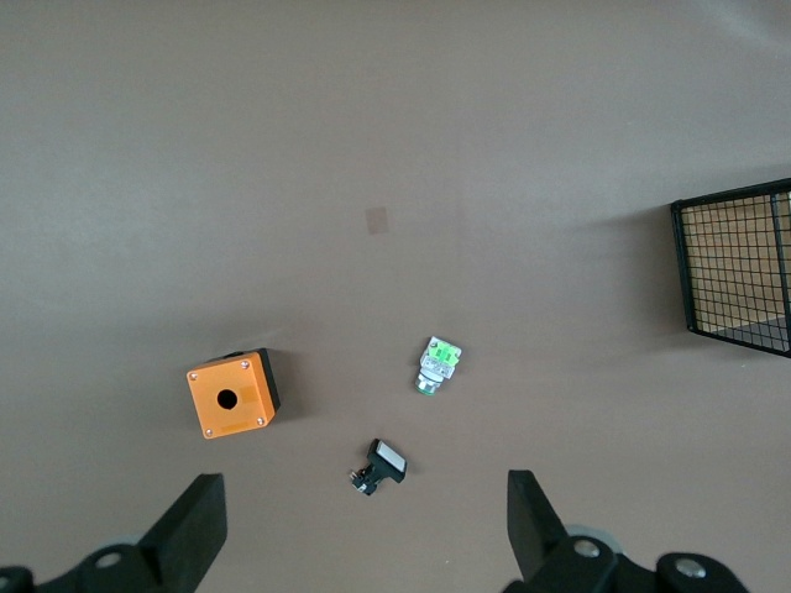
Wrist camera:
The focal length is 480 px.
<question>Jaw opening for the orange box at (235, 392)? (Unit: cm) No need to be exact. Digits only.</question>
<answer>9</answer>
